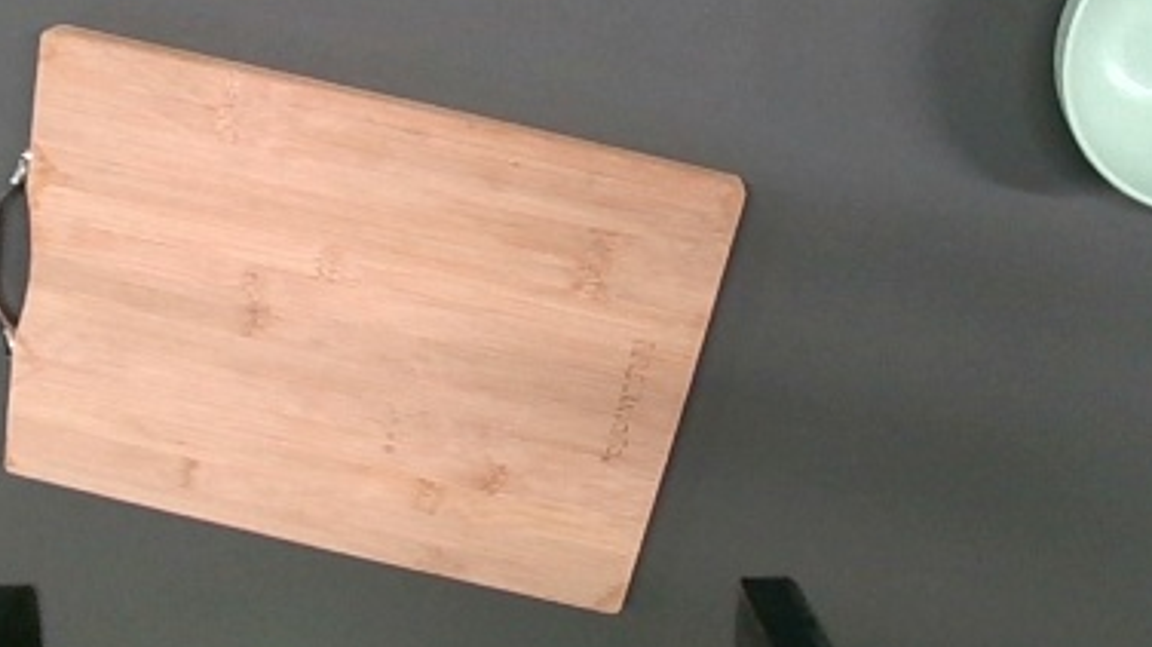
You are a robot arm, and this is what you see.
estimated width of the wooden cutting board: 32.4 centimetres
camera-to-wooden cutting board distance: 57.4 centimetres
